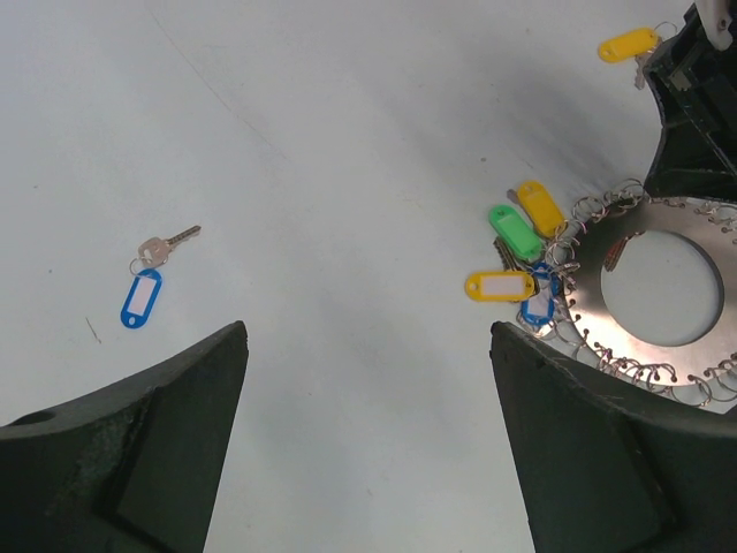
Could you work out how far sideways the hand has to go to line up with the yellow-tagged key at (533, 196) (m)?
right 0.128 meters
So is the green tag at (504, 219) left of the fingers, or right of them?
right
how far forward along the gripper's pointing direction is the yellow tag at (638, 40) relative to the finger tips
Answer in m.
roughly 0.317 meters
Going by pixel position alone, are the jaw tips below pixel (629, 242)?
yes
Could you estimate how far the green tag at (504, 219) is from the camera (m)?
roughly 0.343 meters
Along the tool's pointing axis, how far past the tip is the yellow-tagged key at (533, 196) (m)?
roughly 0.189 meters
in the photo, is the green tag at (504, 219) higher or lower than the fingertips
higher
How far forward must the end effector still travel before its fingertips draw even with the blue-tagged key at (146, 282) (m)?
roughly 0.141 meters
